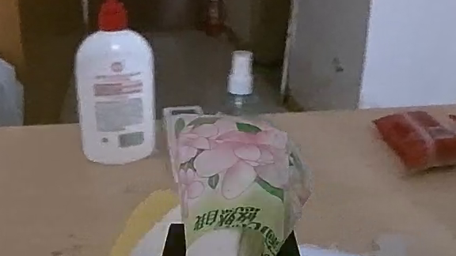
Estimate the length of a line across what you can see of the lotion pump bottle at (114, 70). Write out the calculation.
Actual size ≈ 8.3 cm
Edges: (74, 73), (153, 69)
Apparent size = sqrt((153 - 74)^2 + (73 - 69)^2) = 79 px
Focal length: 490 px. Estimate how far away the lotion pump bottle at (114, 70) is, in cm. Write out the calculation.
Distance from the camera = focal length * actual size / apparent size = 490 * 8.3 / 79 = 51.5 cm
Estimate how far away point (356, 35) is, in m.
1.859
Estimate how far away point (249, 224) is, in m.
0.096
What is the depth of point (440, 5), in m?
1.771
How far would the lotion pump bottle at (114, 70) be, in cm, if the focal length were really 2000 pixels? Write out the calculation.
Distance from the camera = focal length * actual size / apparent size = 2000 * 8.3 / 79 = 210.1 cm
